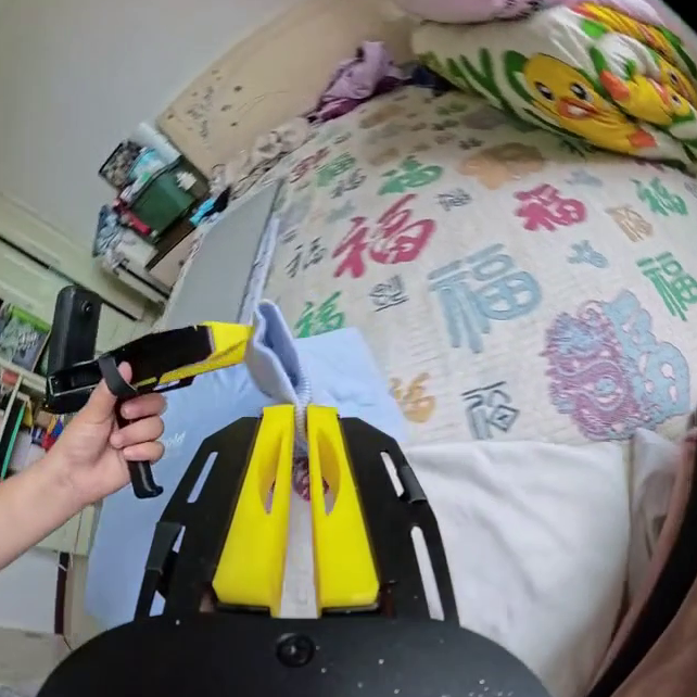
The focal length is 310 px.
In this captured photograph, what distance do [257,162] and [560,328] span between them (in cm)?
179.4

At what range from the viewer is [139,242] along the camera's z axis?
2164 mm

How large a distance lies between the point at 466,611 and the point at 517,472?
166mm

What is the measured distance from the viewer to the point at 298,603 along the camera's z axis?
361 millimetres

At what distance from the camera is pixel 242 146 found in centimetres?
194.5

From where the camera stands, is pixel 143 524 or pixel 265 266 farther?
pixel 265 266

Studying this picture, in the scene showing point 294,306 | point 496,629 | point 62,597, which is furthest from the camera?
point 62,597

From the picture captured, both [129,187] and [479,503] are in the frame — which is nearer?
[479,503]

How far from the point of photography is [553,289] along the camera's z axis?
0.441 meters

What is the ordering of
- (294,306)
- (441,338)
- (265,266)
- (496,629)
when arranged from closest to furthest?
(496,629) → (441,338) → (294,306) → (265,266)

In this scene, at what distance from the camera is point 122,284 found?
2.828m

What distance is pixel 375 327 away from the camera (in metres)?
0.579

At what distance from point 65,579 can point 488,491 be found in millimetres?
4220

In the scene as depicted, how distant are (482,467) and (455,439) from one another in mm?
76

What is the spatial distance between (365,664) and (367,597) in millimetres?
17

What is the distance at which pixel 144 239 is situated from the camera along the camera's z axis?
7.181 ft

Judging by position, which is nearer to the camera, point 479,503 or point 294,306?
point 479,503

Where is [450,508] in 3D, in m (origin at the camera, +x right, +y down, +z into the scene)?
(0.123, 0.177, 0.312)

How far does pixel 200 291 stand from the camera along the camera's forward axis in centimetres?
117.0

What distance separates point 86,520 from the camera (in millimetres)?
1844

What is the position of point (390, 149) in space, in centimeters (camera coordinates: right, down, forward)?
(16.4, -70.4, 98.4)

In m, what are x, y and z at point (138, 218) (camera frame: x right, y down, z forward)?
(-1.600, -1.123, 2.003)

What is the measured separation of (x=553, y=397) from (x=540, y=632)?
28.4 cm
